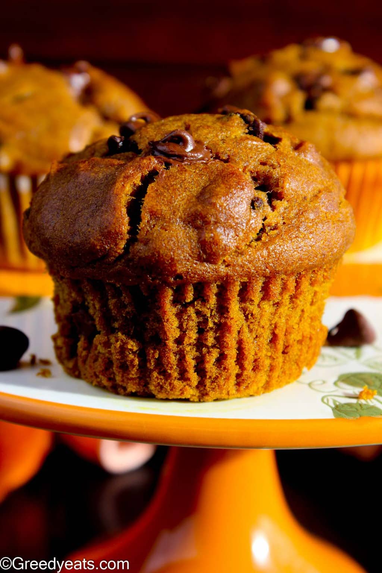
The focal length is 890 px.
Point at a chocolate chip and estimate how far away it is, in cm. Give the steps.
Pixel: (180, 148)
Endpoints: (149, 143), (210, 152)
Span in the image = sqrt((210 - 149)**2 + (152 - 143)**2) = 62 px
Actual span ~ 1.4 cm
Depth = focal length * actual span / span in the image = 890 * 1.4 / 62 = 20.1 cm
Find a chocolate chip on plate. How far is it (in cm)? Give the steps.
Pixel: (351, 331)
Endpoints: (327, 336), (372, 326)
Span in the image = sqrt((372 - 327)**2 + (336 - 326)**2) = 46 px
Actual span ~ 1.2 cm
Depth = focal length * actual span / span in the image = 890 * 1.2 / 46 = 23.2 cm
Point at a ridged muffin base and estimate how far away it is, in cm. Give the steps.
Pixel: (191, 334)
Endpoints: (53, 338), (326, 329)
Span in the image = sqrt((326 - 53)**2 + (338 - 329)**2) = 273 px
Actual span ~ 6.3 cm
Depth = focal length * actual span / span in the image = 890 * 6.3 / 273 = 20.5 cm
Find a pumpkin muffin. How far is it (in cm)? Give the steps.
Pixel: (191, 255)
Endpoints: (56, 285), (351, 221)
Span in the image = sqrt((351 - 56)**2 + (285 - 221)**2) = 302 px
Actual span ~ 6.8 cm
Depth = focal length * actual span / span in the image = 890 * 6.8 / 302 = 20.0 cm
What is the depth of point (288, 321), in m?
0.21
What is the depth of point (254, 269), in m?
0.19
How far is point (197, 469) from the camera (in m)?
0.22
